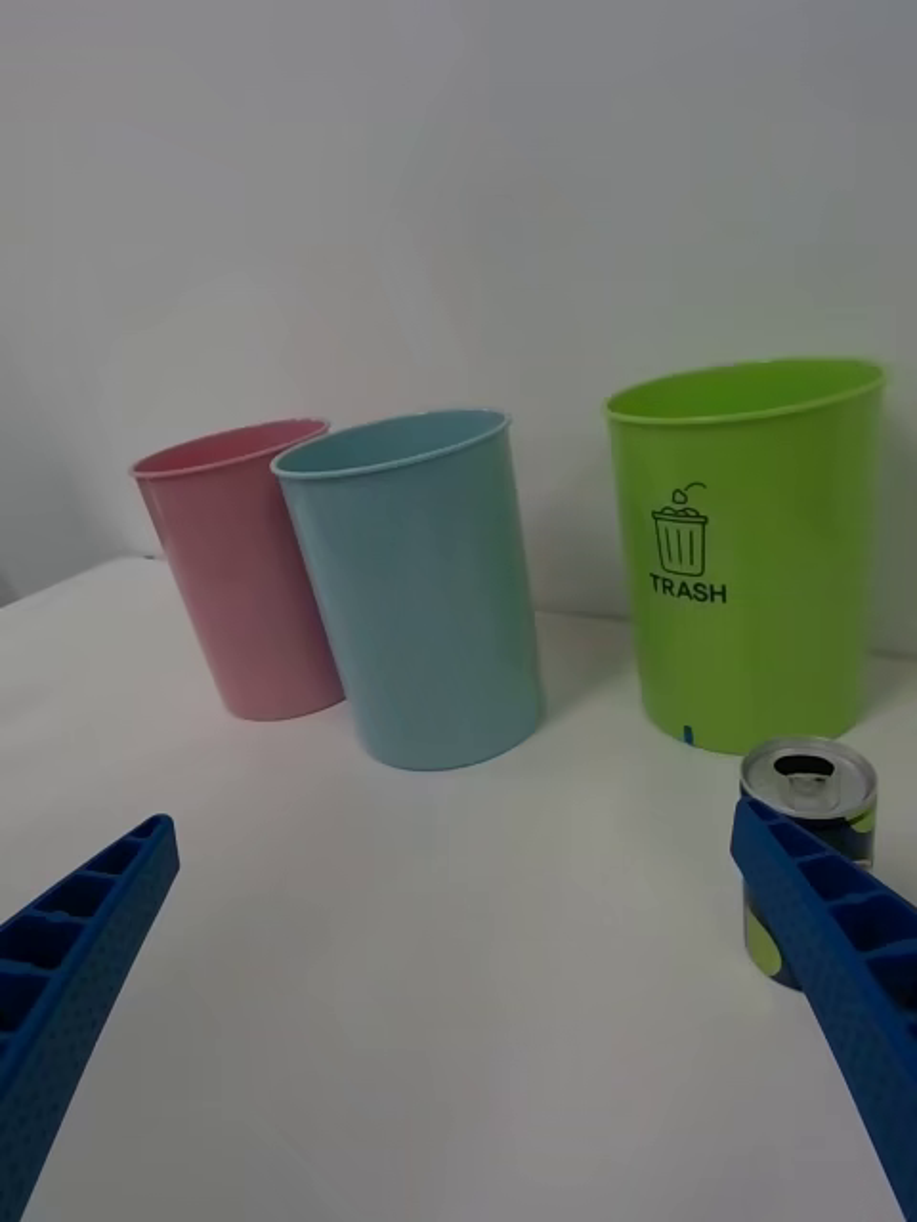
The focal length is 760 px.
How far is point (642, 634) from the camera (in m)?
0.503
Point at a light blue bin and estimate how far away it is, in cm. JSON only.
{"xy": [415, 562], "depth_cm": 46.2}
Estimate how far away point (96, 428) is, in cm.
107.3
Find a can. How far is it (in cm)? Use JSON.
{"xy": [835, 795], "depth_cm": 29.7}
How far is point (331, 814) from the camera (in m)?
0.508
